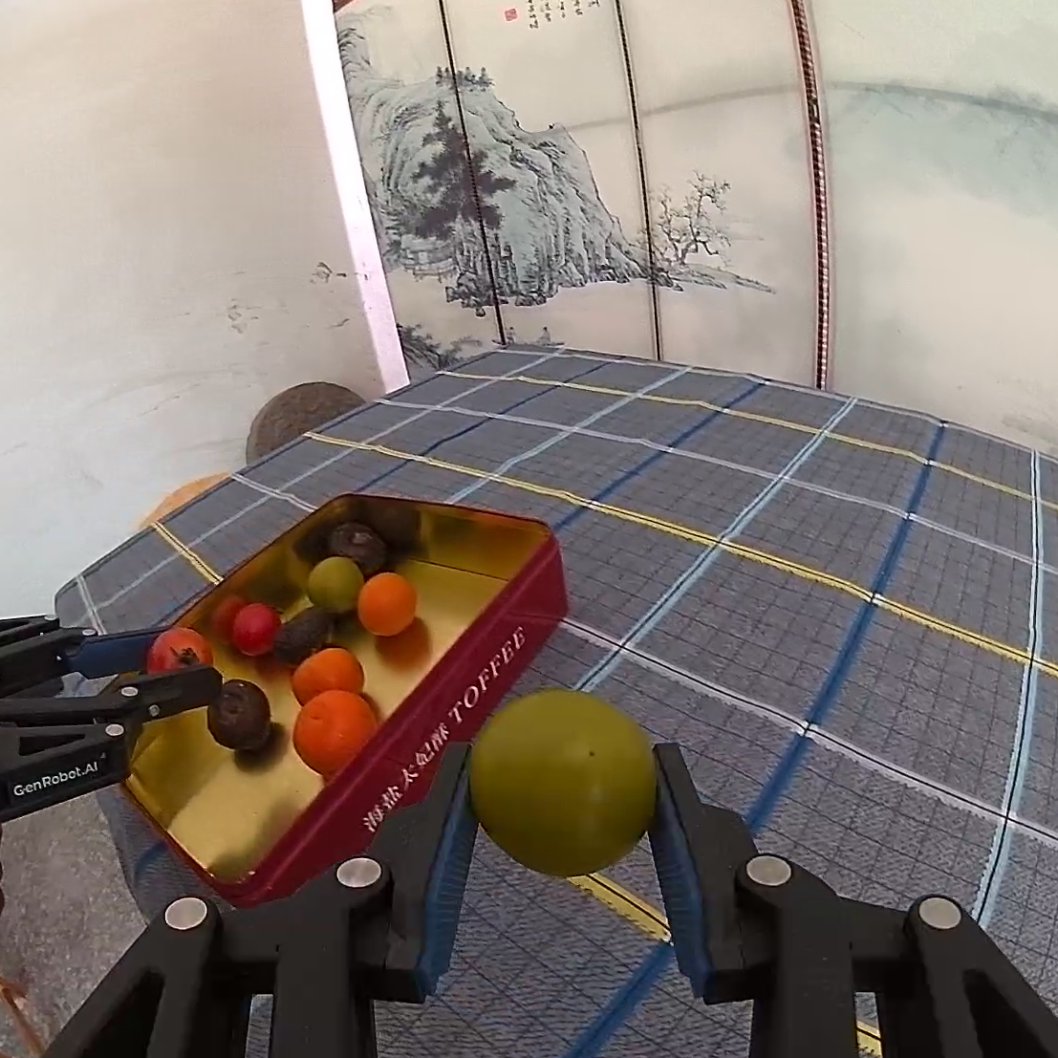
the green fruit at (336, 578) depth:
335 mm
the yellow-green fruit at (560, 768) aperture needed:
35 mm
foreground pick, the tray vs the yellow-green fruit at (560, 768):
the yellow-green fruit
